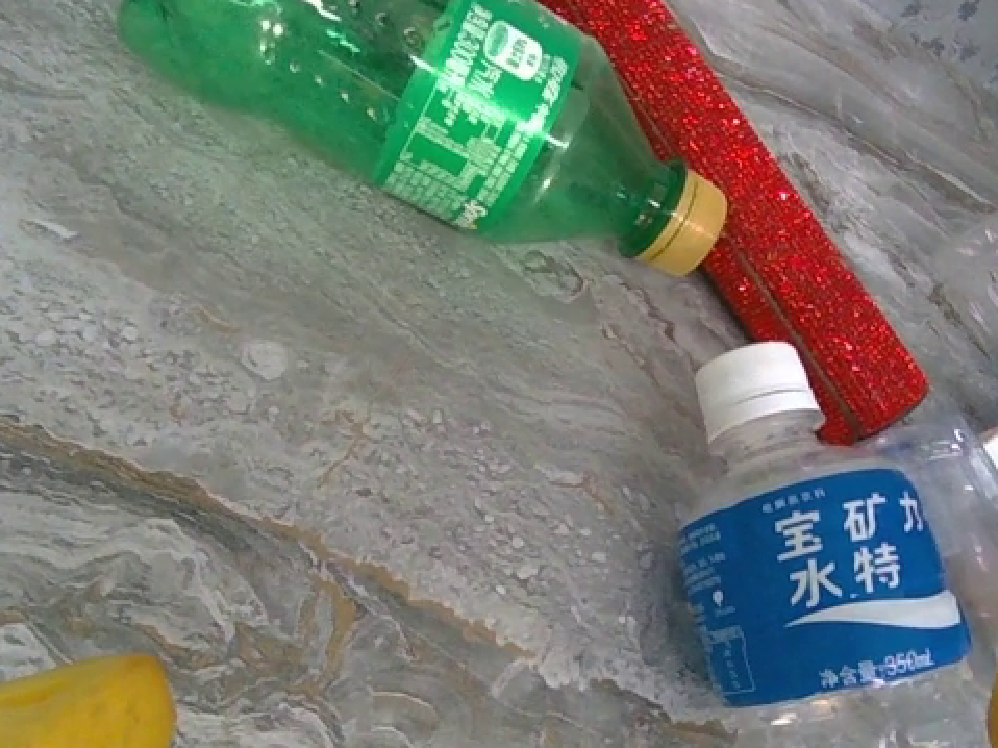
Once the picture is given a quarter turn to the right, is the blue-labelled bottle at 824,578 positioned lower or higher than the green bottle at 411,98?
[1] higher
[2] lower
2
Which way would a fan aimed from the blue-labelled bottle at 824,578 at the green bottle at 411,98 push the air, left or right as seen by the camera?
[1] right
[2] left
2
